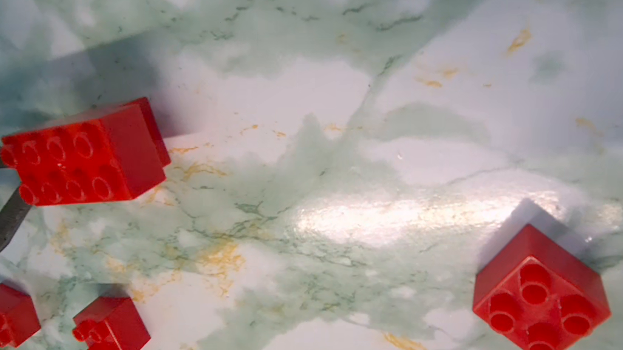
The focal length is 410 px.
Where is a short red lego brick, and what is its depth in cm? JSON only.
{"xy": [541, 300], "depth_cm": 13.1}
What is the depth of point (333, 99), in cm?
15.2
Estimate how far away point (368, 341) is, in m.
0.192
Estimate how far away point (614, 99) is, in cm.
12.2
